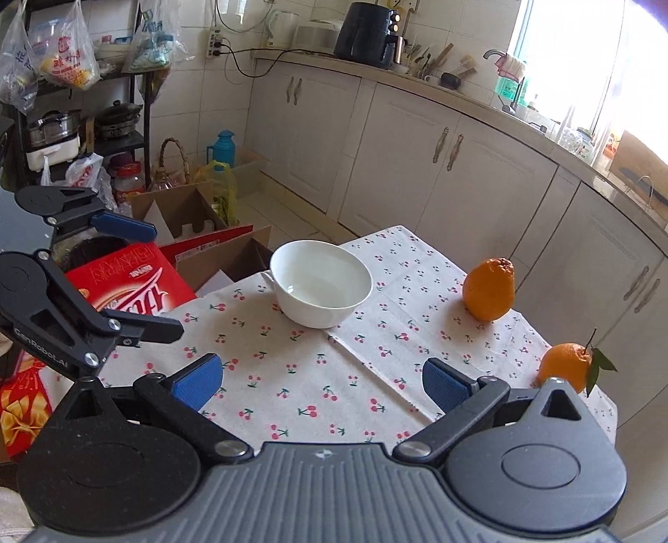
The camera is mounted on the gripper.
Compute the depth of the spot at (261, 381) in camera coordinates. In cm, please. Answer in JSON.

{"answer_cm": 27.8}

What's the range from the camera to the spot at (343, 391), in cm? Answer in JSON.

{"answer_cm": 29.1}

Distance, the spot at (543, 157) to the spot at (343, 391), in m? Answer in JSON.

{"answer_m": 0.935}

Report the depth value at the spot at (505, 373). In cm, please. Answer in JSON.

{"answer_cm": 35.1}

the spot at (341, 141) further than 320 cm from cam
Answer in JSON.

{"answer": false}

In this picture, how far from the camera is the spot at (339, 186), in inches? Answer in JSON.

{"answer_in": 54.1}

